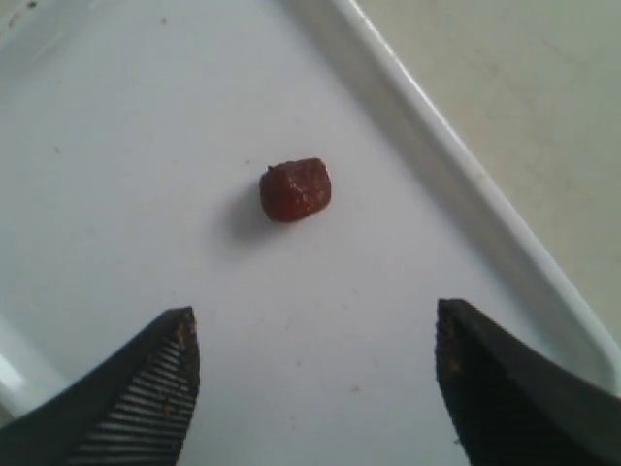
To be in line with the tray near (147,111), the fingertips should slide 6.0 cm to the left.
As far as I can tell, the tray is 17.4 cm from the camera.
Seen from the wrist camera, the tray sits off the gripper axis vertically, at 4.5 cm up.
